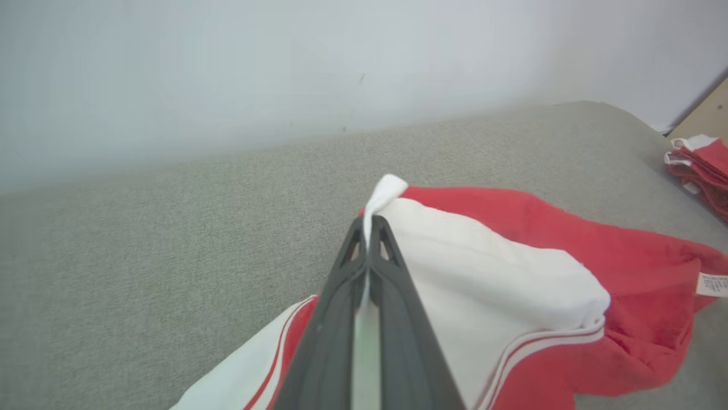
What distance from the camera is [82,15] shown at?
0.275 m

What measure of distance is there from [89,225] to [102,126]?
0.217 m

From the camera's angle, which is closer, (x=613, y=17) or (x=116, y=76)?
(x=116, y=76)

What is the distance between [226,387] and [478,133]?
385 millimetres

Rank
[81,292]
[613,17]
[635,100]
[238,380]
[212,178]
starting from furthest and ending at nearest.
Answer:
[635,100], [613,17], [212,178], [81,292], [238,380]

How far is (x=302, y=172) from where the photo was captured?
0.294 meters

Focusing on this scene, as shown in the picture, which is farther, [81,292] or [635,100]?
[635,100]

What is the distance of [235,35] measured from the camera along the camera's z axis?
0.344 metres

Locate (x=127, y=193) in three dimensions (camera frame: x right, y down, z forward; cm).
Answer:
(-23.4, -2.3, 26.4)

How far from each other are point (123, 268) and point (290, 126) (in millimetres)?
325

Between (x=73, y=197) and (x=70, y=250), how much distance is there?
76mm

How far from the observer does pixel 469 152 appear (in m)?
0.335

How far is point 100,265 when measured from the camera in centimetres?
20.9

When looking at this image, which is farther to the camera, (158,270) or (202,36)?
(202,36)

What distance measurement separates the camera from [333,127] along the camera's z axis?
48.9 cm

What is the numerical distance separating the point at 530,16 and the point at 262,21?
17.60 inches

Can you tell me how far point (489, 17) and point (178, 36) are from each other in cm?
46.1

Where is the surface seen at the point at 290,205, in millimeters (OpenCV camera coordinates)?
(-69, -10, 260)

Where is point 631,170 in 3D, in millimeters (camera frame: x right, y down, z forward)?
(352, -60, 343)

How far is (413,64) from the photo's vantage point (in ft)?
1.491

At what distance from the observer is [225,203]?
0.846 feet

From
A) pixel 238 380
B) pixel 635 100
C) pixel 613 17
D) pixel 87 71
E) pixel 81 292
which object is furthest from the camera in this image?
pixel 635 100

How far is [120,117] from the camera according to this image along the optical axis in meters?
0.361
